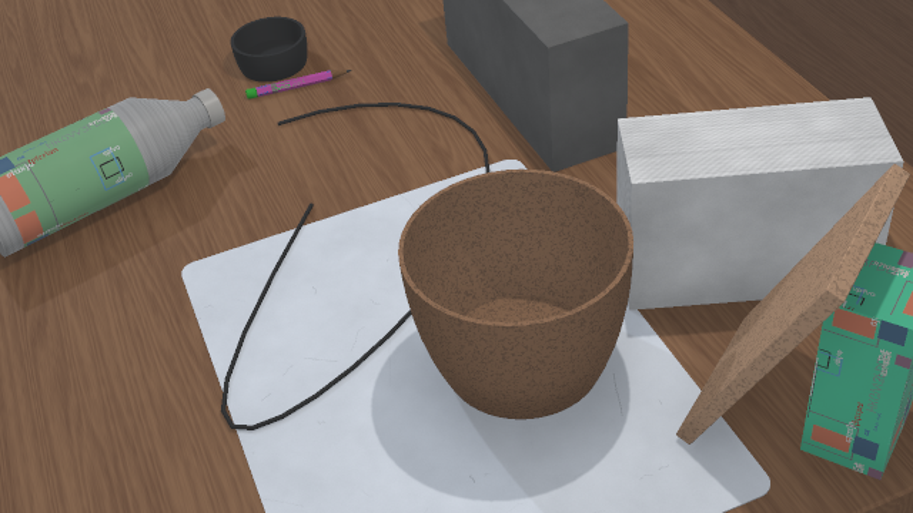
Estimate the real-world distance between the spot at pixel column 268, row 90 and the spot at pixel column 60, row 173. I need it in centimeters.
21.7
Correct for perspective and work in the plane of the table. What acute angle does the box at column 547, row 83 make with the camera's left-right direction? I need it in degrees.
67
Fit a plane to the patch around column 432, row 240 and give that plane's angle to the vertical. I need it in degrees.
5
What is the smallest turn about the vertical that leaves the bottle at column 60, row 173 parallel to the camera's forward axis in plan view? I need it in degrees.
56
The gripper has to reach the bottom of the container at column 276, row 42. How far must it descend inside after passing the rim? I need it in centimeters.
2.2
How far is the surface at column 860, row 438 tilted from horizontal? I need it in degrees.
90
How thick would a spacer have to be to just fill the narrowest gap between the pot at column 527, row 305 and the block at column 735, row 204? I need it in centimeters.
1.3
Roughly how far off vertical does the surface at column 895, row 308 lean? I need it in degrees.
90
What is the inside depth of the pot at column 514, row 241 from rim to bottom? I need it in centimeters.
9.6
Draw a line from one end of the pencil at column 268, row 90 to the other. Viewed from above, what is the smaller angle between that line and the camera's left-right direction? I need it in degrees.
16
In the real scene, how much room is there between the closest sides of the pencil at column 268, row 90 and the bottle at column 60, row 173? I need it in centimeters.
5.3
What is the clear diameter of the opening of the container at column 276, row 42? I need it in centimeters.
6.2
